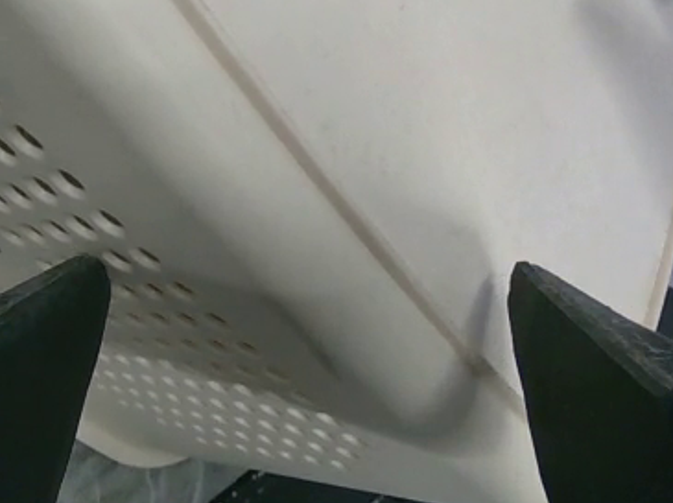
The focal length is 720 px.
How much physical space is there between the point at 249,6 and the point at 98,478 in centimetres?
24.5

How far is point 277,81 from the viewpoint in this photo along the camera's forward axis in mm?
117

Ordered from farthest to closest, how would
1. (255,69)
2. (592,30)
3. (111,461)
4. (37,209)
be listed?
(111,461)
(592,30)
(37,209)
(255,69)

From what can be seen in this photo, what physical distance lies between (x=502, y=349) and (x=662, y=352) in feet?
0.197

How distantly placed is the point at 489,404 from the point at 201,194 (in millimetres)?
76

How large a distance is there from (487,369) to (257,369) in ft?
0.163

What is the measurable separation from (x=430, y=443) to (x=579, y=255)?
70 mm

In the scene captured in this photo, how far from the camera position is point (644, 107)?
231 millimetres

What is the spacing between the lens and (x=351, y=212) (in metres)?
0.125

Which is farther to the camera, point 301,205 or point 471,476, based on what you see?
point 471,476

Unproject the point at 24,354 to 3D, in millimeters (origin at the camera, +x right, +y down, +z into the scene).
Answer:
(-49, 16, 114)

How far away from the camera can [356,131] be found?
13.0cm

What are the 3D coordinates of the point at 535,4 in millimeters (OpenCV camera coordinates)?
(53, -65, 185)

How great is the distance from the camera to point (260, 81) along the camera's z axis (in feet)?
0.363

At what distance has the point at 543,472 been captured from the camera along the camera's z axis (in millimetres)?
138

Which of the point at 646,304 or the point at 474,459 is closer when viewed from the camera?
the point at 474,459

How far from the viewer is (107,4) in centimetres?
9.6

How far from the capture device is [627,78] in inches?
8.81

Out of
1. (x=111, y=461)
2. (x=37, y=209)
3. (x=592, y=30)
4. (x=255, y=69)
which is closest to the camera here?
(x=255, y=69)

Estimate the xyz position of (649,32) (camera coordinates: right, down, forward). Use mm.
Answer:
(107, -74, 239)

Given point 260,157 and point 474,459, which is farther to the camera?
point 474,459

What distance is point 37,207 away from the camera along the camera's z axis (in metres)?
0.147

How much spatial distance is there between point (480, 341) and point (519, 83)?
0.218ft
